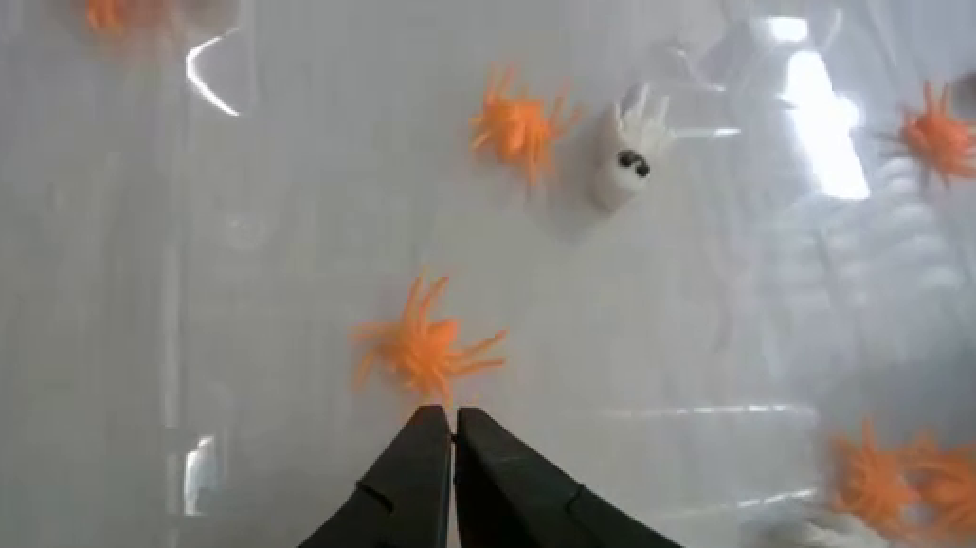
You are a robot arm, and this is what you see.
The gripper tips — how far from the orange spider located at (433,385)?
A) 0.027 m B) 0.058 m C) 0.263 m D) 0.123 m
A
